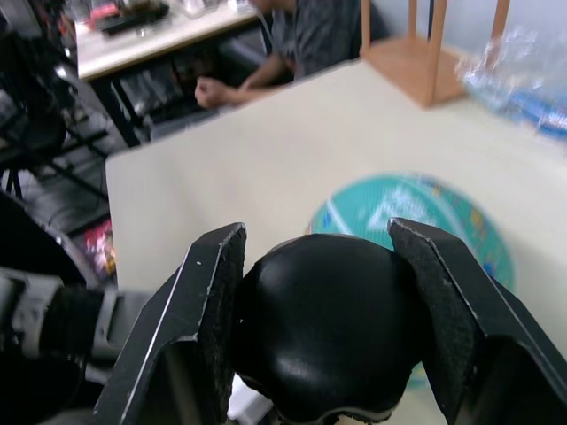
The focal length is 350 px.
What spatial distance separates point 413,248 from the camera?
0.272ft

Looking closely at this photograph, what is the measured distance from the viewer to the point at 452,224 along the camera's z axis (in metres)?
0.241

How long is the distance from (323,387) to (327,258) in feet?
0.090

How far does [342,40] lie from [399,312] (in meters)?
1.183

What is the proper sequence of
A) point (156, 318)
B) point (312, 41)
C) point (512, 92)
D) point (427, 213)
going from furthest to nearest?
point (312, 41), point (512, 92), point (427, 213), point (156, 318)

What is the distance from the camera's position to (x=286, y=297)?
74 mm

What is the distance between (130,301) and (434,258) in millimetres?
321

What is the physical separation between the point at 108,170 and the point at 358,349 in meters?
0.795

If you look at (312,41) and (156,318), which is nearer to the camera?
(156,318)

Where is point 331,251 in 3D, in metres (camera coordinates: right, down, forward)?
(0.011, 0.010, 0.082)

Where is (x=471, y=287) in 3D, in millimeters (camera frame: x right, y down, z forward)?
(34, 14, 63)

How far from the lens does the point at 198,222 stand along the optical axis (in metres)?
0.558

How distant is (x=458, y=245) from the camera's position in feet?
0.240

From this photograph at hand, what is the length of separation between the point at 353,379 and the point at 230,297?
31 millimetres

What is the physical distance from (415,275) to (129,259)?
0.532 meters

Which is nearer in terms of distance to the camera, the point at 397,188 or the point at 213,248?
the point at 213,248

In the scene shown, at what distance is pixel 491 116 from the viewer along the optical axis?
590 mm

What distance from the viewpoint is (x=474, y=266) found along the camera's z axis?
0.067 m

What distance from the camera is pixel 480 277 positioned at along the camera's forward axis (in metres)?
0.065

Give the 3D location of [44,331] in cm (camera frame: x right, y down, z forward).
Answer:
(-21.0, 10.6, 29.7)

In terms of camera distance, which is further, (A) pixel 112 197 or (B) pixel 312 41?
(B) pixel 312 41

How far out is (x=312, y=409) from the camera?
65 mm

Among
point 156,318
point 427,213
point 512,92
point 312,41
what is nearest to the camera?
point 156,318
